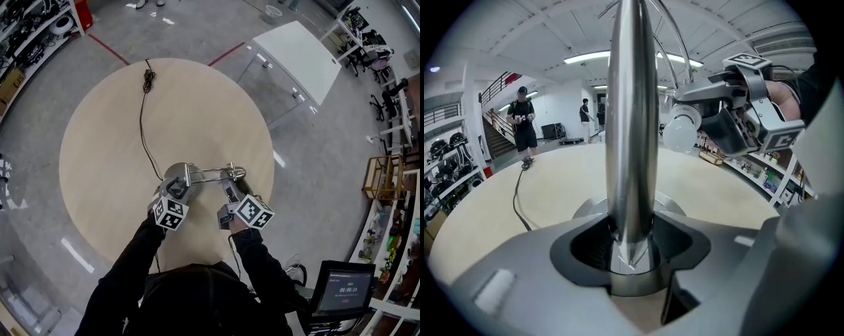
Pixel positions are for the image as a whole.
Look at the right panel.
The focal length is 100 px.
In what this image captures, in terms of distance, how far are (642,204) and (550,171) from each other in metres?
0.348

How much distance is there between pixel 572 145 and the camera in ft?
12.036

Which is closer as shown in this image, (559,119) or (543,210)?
(543,210)

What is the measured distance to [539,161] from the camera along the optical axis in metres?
0.343

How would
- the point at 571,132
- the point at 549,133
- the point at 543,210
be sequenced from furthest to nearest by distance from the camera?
the point at 571,132
the point at 549,133
the point at 543,210

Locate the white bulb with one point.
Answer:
[682,127]

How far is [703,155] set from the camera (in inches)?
95.20

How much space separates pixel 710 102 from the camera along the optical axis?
102 millimetres

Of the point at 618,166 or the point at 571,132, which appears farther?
the point at 571,132

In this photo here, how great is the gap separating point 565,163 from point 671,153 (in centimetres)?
44.1

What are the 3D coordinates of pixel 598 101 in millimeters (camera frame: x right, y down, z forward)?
(-1854, -3697, 4947)

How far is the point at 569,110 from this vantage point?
3.585m

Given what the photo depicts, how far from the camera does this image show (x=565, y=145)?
361.4 centimetres

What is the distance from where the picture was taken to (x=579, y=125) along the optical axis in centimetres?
395.3

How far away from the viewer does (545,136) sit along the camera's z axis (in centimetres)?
340.7

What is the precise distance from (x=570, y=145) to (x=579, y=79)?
111.39 inches

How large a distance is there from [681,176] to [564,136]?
16.636 feet

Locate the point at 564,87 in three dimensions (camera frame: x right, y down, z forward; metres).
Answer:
(-2.910, -3.396, 3.119)
